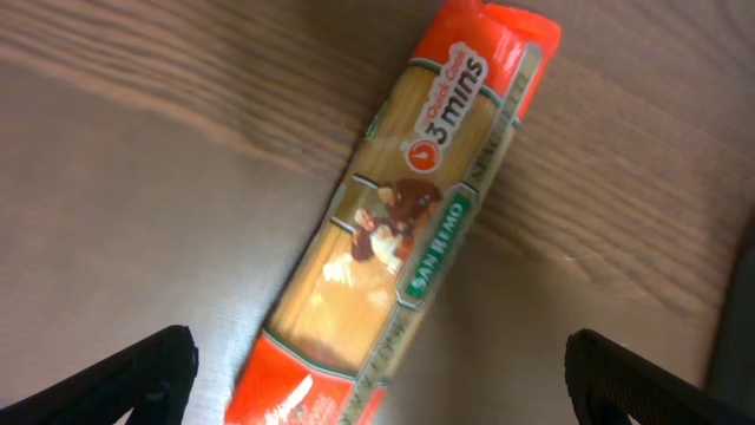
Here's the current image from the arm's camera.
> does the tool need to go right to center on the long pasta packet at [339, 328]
no
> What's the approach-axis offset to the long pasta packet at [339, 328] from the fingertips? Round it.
Roughly 10 cm.
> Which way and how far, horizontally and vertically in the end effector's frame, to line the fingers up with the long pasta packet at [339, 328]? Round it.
Left by 2 cm and down by 9 cm.
